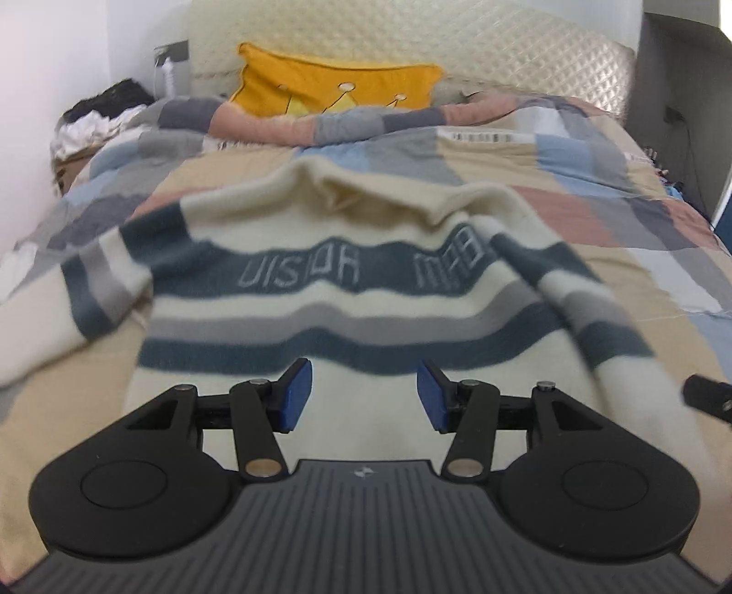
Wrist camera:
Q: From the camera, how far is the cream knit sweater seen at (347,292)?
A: ~12.4 inches
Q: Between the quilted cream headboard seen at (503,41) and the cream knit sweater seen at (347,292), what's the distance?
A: ~47.5 inches
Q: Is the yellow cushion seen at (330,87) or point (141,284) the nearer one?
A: point (141,284)
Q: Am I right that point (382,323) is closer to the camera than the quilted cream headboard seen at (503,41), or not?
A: yes
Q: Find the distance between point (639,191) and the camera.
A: ~26.1 inches
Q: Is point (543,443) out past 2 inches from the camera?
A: yes
